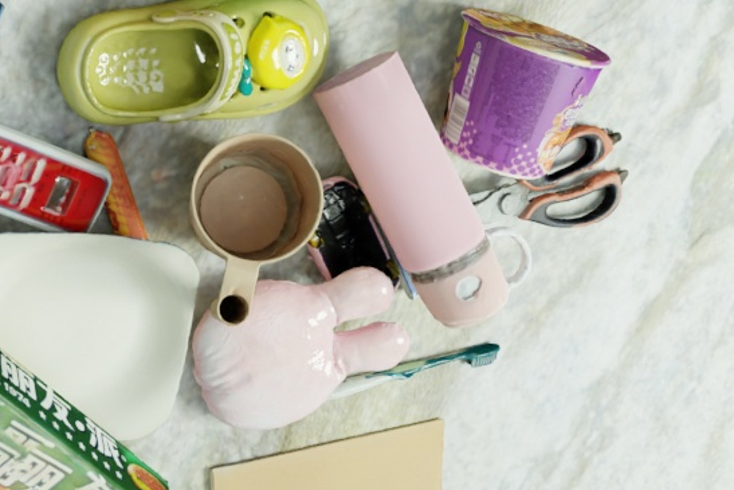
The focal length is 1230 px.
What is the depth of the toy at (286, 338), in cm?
90.5
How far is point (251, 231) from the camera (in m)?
0.781
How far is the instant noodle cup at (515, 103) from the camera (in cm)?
89.7
